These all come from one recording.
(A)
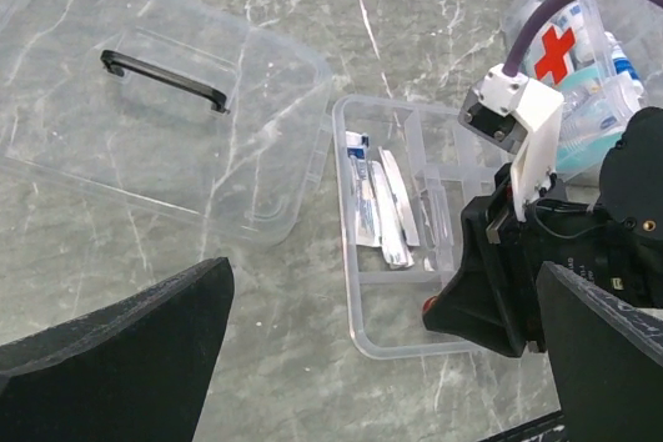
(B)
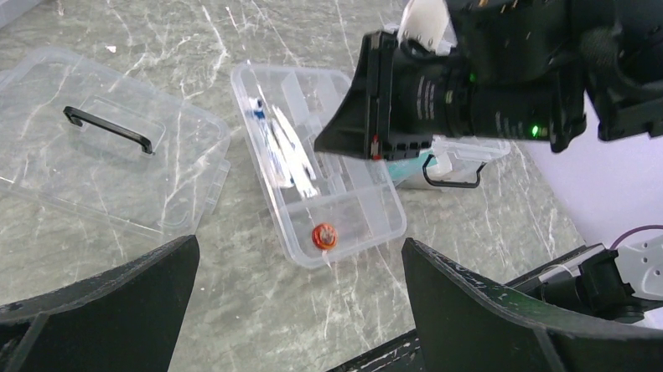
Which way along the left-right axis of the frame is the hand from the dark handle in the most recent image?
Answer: Right
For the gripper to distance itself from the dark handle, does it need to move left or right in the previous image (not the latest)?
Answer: Right
